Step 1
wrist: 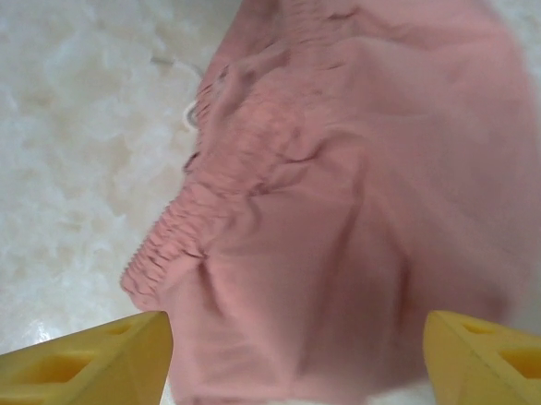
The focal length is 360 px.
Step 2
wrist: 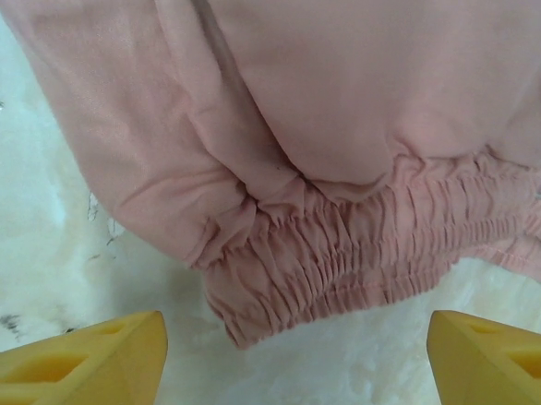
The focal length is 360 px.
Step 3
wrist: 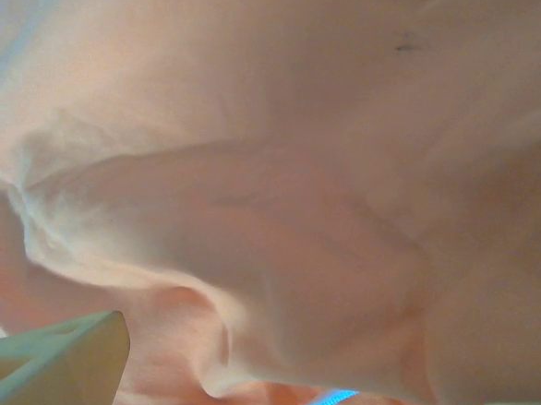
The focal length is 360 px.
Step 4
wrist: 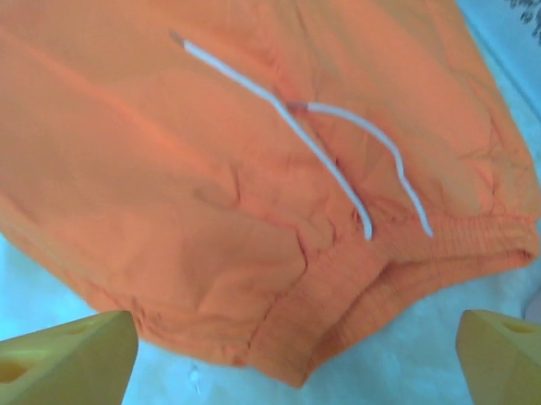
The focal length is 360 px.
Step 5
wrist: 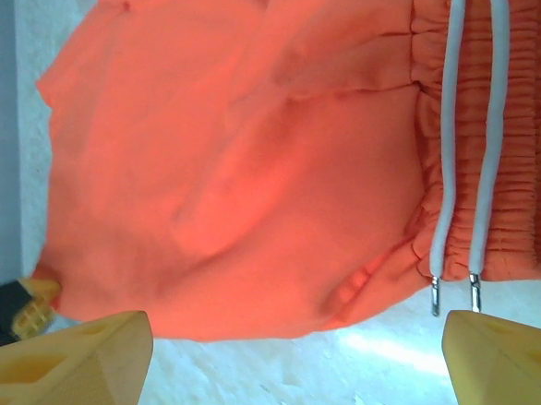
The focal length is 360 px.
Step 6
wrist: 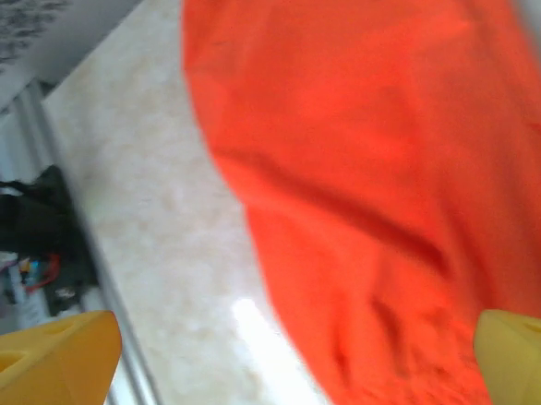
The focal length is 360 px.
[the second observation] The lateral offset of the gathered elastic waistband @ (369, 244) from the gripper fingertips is three centimetres to the right.
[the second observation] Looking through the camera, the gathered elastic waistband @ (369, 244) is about thirteen centimetres away.
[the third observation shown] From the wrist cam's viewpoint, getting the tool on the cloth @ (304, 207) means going up.
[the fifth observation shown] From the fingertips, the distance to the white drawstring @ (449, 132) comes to nine centimetres.
